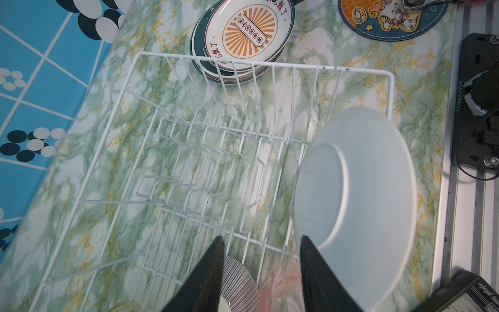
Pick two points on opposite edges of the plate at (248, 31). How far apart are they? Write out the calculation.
Actual size ≈ 17.4 cm
Edges: (205, 30), (291, 30)
Size in pixels = 291 - 205 = 86 px
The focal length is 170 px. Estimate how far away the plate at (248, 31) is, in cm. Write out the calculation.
Distance = focal length · actual size / size in pixels = 170 · 17.4 / 86 = 34.4 cm
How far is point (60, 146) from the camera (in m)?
0.39
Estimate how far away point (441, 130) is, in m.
0.26
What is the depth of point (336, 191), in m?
0.15
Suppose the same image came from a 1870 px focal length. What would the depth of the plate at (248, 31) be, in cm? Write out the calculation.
Distance = focal length · actual size / size in pixels = 1870 · 17.4 / 86 = 378.3 cm
